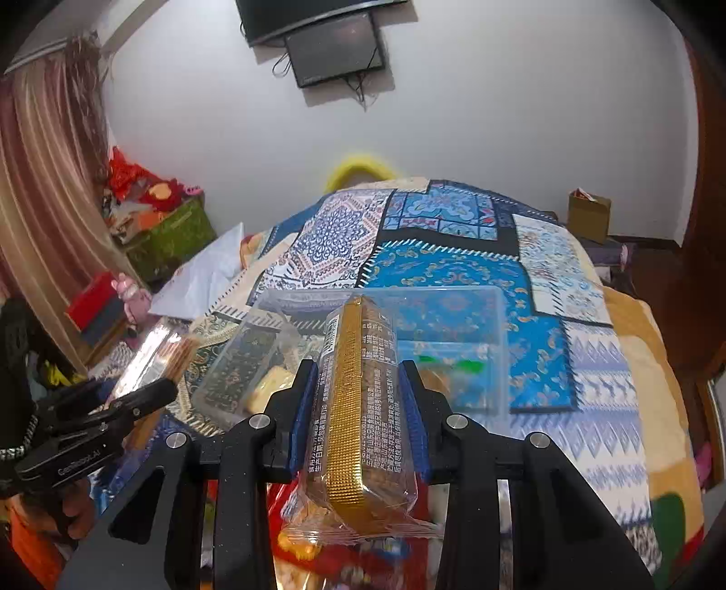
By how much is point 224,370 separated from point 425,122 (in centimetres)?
122.4

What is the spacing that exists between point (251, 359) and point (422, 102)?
3.944ft

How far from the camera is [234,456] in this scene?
2.40 inches

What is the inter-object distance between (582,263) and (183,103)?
184.6cm

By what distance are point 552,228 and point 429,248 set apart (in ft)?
0.804

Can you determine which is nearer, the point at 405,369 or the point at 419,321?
the point at 405,369

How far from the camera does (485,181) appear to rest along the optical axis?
113.2 centimetres

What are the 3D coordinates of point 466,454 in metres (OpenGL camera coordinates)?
(0.029, -0.040, -0.061)

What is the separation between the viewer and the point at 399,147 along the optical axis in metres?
1.123

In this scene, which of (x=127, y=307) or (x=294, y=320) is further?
(x=127, y=307)

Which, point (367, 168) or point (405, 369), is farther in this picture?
point (367, 168)

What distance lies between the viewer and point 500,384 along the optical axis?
15.9 centimetres

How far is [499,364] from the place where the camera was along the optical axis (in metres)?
0.172

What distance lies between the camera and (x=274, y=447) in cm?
7.0

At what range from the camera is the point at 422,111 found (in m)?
0.987

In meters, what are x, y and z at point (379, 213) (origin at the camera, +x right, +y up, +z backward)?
(0.042, 0.152, -0.473)

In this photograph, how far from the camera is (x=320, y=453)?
0.078 metres

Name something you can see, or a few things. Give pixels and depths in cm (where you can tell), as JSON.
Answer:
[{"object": "green box", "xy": [172, 240], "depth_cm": 126.7}, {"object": "clear plastic bin", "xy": [453, 317]}, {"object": "packaged snack", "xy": [363, 400], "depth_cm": 8.9}]
